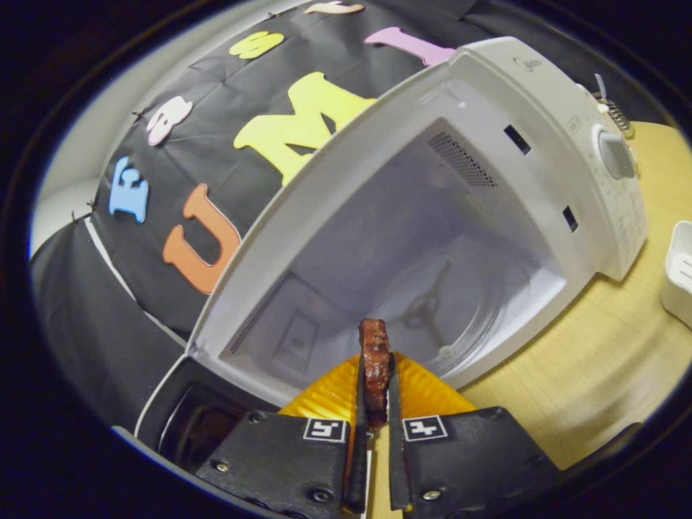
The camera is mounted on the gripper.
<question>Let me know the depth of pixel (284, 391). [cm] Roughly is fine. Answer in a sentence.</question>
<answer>Pixel (284, 391) appears at a camera distance of 17 centimeters.</answer>
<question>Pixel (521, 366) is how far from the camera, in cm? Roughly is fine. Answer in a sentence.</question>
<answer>The distance from the camera to pixel (521, 366) is 15 centimeters.</answer>
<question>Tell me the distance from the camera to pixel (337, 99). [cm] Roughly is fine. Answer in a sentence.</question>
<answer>As far as I can tell, pixel (337, 99) is 50 centimeters from the camera.</answer>
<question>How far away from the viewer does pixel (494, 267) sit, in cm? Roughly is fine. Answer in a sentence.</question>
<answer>In camera coordinates, pixel (494, 267) has a depth of 22 centimeters.</answer>
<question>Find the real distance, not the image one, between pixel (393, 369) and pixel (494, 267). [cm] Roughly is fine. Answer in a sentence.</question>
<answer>A straight line from pixel (393, 369) to pixel (494, 267) would be 18 centimeters long.</answer>
